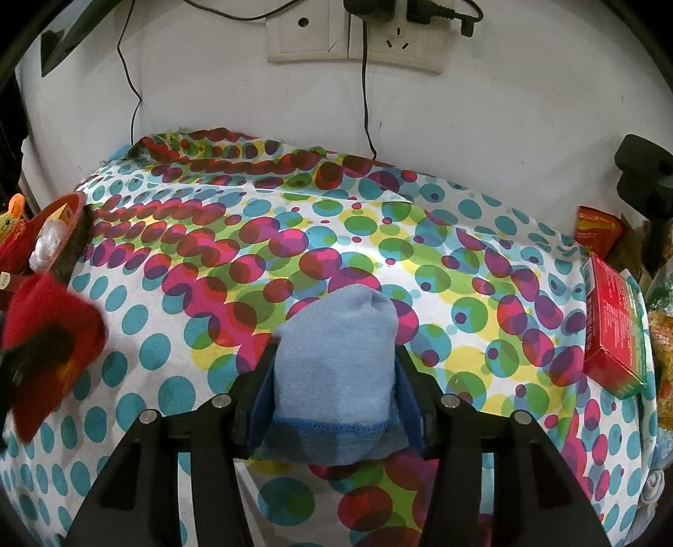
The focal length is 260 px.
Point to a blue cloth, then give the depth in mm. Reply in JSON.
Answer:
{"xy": [335, 370], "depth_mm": 89}

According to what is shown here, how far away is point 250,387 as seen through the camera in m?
0.082

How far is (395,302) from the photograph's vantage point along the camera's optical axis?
0.148 metres

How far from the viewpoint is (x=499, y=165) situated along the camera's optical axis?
7.68 inches

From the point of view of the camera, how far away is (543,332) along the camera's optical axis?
0.131 metres

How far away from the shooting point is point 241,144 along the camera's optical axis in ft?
0.876

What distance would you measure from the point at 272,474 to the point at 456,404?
82 millimetres

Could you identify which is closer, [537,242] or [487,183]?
[537,242]

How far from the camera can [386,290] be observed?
0.501 ft

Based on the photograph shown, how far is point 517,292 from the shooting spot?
0.490 feet

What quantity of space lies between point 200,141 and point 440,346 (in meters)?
0.356

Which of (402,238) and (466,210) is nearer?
(402,238)

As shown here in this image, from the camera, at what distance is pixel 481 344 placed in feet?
0.422

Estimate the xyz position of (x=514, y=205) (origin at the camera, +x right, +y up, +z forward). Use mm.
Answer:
(186, 83, 215)

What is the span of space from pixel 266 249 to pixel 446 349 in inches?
5.16

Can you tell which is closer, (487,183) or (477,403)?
(477,403)

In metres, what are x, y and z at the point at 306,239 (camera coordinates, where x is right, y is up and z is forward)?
(-0.021, 0.032, 0.179)
